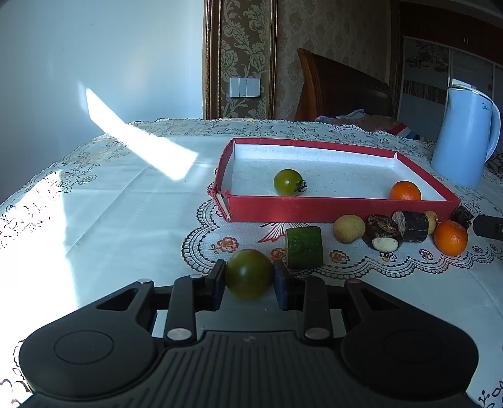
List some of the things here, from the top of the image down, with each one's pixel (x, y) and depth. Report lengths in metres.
- white light switch: [234, 82], 0.886 m
- brown wooden headboard: [331, 88], 1.261 m
- white light switch: [252, 89], 0.964 m
- red shallow box: [341, 179], 0.322 m
- small potato: [432, 217], 0.207 m
- dark purple vegetable piece: [413, 226], 0.190 m
- small potato: [347, 228], 0.198 m
- dark purple vegetable piece: [383, 234], 0.187 m
- green cucumber piece: [303, 245], 0.165 m

